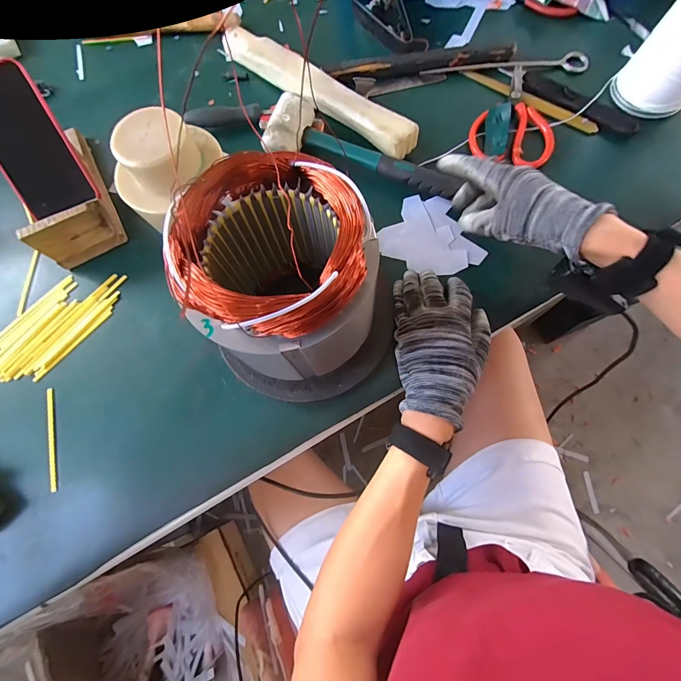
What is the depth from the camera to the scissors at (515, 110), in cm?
45.5
